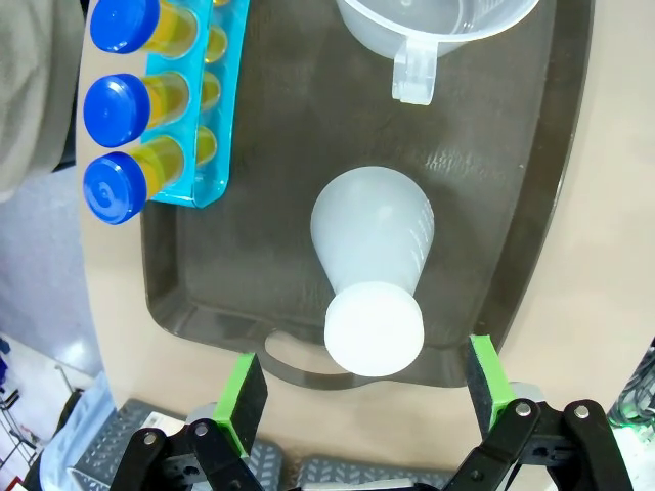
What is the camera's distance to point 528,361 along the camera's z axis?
30.4cm

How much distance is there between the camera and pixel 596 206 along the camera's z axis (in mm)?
243

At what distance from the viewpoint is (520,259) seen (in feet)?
0.804

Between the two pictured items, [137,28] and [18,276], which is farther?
[18,276]

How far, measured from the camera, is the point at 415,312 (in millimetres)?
133

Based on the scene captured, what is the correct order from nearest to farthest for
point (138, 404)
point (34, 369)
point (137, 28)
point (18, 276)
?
point (137, 28) → point (138, 404) → point (18, 276) → point (34, 369)

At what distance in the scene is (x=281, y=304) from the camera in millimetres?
297

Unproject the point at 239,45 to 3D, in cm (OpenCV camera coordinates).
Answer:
(-5.9, -13.5, 21.3)

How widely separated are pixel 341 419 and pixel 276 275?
0.173m

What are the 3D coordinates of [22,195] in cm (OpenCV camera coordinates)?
(-148.7, -26.9, 133.7)

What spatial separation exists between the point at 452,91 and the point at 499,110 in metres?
0.036

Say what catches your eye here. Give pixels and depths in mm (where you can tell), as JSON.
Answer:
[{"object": "blue rack", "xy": [193, 102], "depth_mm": 186}, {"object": "measuring beaker", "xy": [435, 30]}]

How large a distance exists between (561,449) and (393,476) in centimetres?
34.1

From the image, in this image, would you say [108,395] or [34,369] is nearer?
[108,395]

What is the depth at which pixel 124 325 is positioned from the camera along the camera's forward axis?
33.3cm

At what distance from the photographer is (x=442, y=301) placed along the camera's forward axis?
282 mm

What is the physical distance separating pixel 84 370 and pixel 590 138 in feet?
7.647

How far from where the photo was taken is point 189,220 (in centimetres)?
27.6
